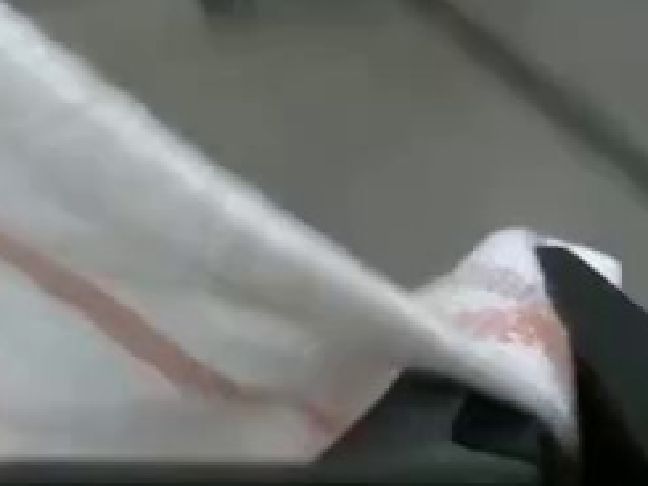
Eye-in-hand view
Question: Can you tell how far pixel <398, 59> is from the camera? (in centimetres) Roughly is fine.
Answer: 193 centimetres.

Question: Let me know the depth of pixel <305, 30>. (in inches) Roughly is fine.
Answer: 77 inches.

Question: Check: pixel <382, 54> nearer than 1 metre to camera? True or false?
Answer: False.

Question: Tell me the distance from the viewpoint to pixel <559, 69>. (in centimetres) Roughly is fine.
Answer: 196 centimetres.

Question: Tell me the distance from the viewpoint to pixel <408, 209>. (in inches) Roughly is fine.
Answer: 66 inches.

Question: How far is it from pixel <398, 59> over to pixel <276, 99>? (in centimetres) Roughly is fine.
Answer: 31 centimetres.

